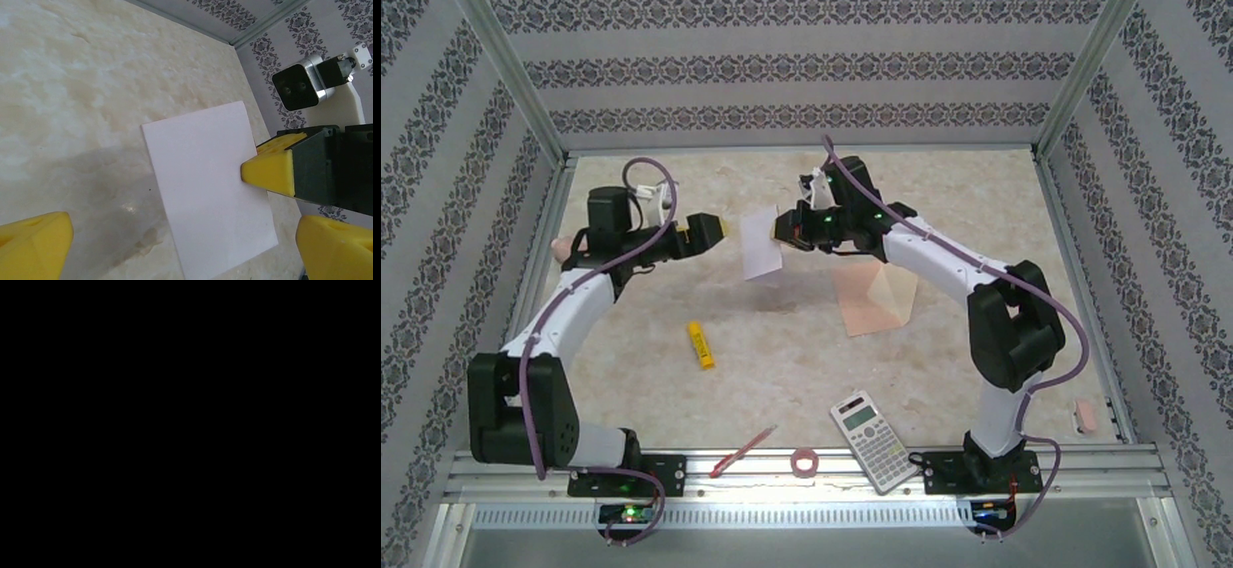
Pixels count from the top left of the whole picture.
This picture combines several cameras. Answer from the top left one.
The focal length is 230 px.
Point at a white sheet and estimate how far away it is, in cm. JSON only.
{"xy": [207, 187], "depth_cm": 17.2}
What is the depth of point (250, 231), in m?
0.181
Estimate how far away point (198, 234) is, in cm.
16.8
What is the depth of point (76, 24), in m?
0.341
